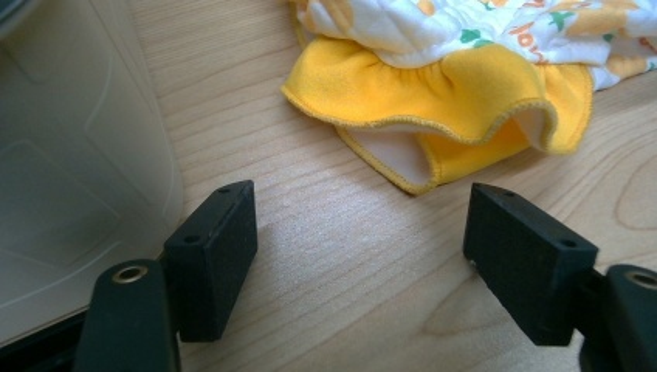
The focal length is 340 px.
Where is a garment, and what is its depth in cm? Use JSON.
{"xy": [448, 81], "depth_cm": 10.7}
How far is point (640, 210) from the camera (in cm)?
11.3
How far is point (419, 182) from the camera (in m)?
0.11
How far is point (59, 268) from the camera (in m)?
0.08
